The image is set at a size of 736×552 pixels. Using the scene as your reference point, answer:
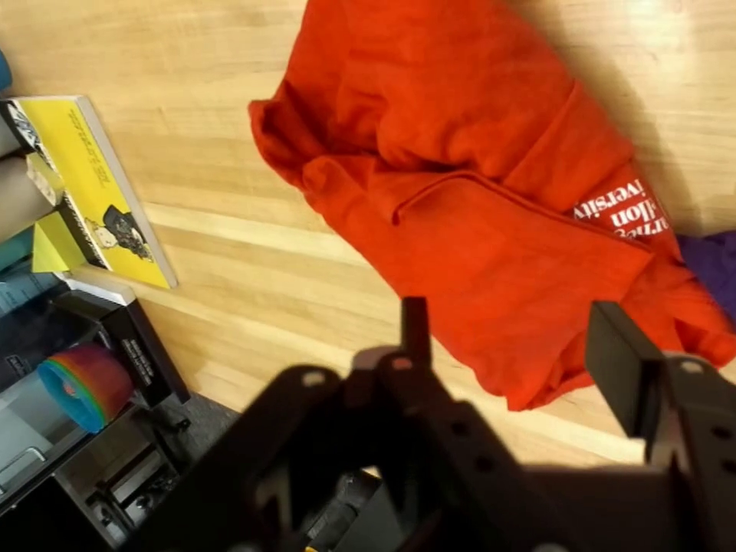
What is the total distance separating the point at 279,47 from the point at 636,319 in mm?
284

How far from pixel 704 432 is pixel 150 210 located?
0.615 m

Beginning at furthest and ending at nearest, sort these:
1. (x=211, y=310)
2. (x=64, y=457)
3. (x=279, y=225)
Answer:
(x=64, y=457)
(x=211, y=310)
(x=279, y=225)

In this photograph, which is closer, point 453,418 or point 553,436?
point 453,418

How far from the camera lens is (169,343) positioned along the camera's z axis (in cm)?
81.1

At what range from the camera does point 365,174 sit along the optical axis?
0.329m

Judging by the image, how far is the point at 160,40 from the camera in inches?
17.79

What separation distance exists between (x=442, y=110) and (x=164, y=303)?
573 mm

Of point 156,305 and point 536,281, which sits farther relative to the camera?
point 156,305

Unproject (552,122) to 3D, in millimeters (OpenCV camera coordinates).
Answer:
(84, -70, 249)

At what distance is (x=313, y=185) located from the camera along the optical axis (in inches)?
13.52

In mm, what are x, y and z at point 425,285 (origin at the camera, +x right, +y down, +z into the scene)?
(36, 6, 344)

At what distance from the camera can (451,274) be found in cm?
32.4

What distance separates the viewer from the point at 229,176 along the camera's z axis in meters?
0.502

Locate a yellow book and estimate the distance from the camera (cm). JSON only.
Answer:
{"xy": [93, 183], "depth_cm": 65.2}

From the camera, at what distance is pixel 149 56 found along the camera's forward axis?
47.3cm

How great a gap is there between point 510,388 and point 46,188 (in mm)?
609

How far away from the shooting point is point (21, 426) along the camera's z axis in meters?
3.903
